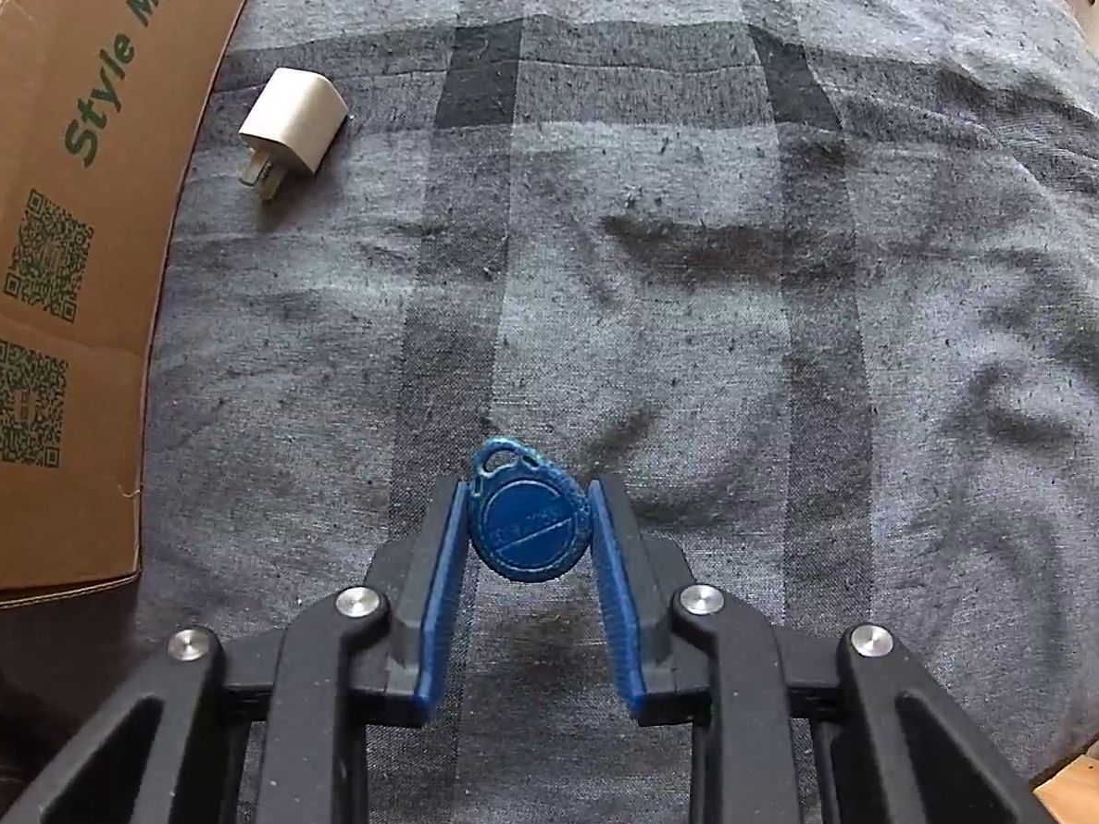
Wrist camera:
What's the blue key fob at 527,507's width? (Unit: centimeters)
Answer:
2.7 centimeters
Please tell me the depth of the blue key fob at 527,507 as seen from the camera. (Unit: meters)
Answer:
0.111 meters
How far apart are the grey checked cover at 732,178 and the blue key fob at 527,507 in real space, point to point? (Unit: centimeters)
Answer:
12.6 centimeters
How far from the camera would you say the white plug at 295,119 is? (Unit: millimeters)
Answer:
171 millimeters
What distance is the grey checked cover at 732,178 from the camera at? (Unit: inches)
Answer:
6.8 inches
